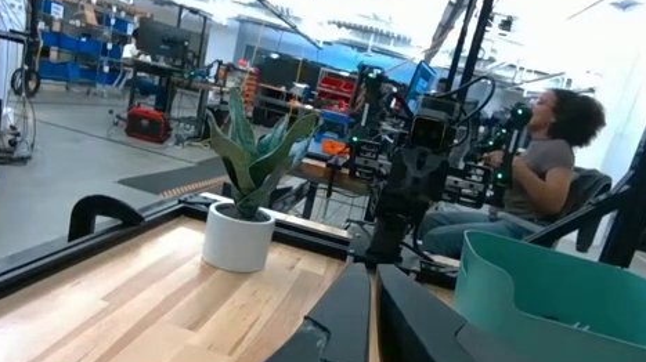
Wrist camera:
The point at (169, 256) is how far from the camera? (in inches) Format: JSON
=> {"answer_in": 24.8}
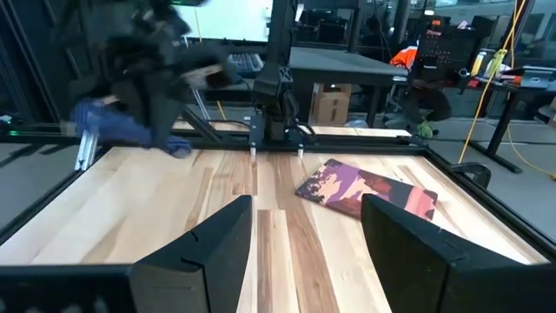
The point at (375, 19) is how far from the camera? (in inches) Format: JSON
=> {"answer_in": 129.5}
